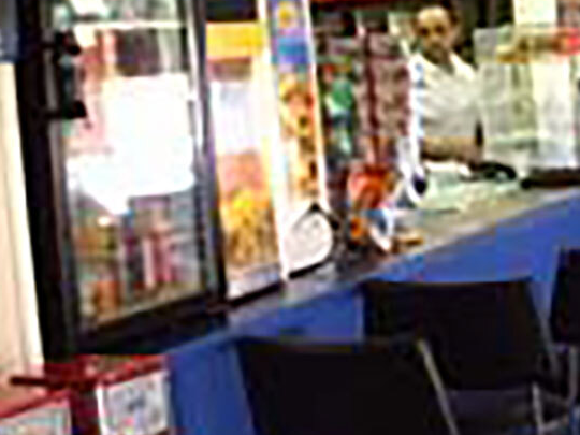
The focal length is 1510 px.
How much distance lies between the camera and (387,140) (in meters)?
4.10

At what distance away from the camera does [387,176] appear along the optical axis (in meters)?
3.89

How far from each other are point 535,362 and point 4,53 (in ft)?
4.56

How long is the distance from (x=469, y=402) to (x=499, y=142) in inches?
77.6

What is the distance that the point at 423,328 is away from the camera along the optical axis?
3.31 m

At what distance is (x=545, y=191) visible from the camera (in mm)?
5147

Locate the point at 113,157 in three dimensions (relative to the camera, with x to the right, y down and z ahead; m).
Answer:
(-0.33, -0.11, 2.81)

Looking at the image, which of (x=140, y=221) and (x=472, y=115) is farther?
(x=472, y=115)

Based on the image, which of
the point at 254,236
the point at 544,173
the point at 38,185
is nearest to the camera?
the point at 38,185

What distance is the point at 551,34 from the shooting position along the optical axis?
18.4 feet

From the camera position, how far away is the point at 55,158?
103 inches

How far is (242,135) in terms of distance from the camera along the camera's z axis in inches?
134

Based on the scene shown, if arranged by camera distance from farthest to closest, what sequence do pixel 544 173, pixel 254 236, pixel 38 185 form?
pixel 544 173
pixel 254 236
pixel 38 185

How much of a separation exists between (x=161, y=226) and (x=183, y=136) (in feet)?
0.60

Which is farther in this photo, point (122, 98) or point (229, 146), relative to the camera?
point (229, 146)

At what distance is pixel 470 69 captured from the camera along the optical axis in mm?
5880

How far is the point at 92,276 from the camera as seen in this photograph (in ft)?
9.05

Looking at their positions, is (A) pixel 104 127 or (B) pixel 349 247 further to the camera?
(B) pixel 349 247

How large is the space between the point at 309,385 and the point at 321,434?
3.7 inches

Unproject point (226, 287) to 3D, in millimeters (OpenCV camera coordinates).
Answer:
(-131, 143, 3133)

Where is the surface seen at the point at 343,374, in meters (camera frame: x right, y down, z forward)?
(0.09, 0.28, 2.69)

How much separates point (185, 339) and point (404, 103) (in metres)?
1.43

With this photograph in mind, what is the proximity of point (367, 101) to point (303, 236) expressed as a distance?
2.01ft
